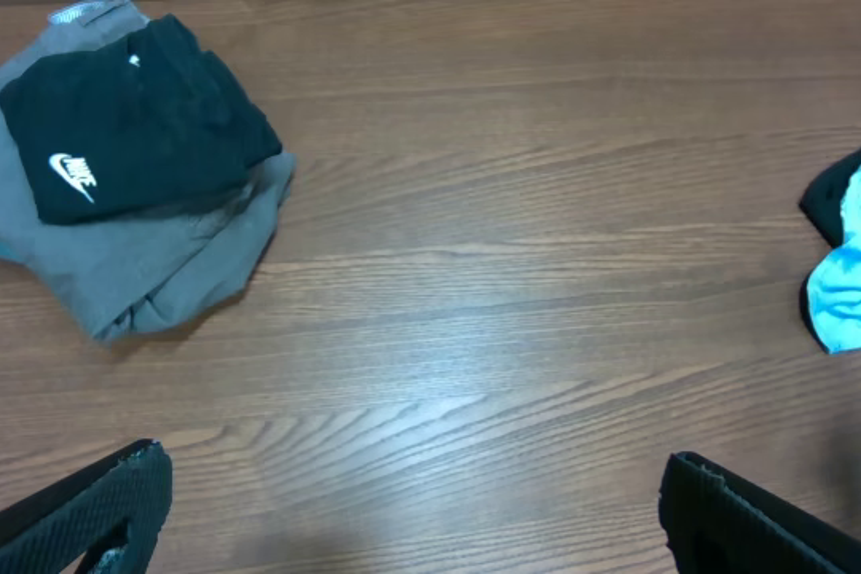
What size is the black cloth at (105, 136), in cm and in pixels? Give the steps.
True span ≈ 18.2 cm
Opposite edges: (24, 164), (241, 91)
Apparent span = √((241 - 24)² + (164 - 91)²) = 229 px
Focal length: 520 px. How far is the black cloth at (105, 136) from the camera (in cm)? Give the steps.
Depth = focal length × true span / apparent span = 520 × 18.2 / 229 = 41.3 cm
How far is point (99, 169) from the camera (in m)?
0.416
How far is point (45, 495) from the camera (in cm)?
7.0
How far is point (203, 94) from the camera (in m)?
0.444
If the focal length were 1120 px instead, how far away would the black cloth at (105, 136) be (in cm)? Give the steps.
Depth = focal length × true span / apparent span = 1120 × 18.2 / 229 = 89.0 cm
